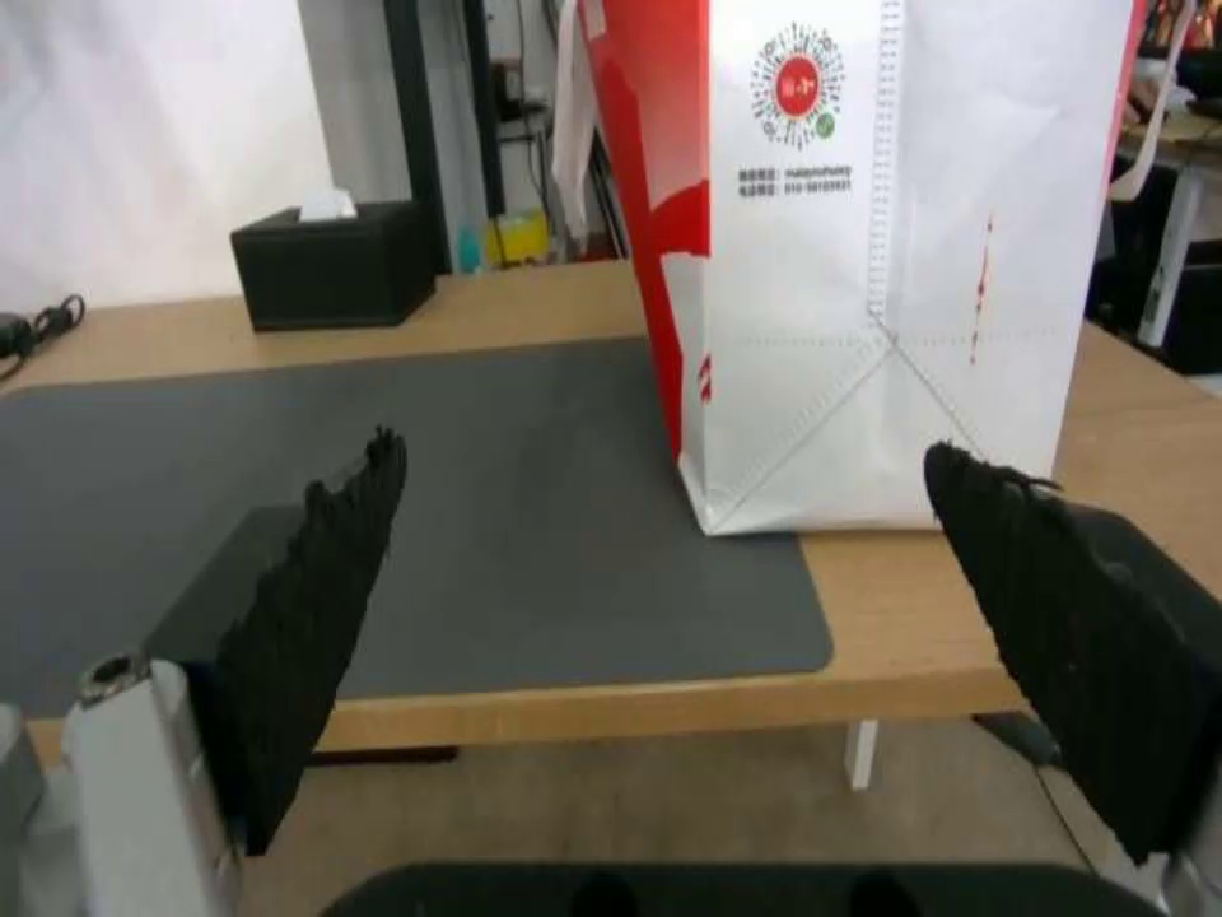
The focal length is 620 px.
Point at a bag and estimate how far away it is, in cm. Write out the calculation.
Pixel: (866, 255)
Endpoints: (635, 268), (1090, 268)
Size in pixels = 1090 - 635 = 455 px
Physical size ~ 25.5 cm
Depth = focal length * physical size / size in pixels = 620 * 25.5 / 455 = 34.7 cm
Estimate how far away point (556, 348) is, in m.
0.659
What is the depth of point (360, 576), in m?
0.107
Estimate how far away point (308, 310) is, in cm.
75.6
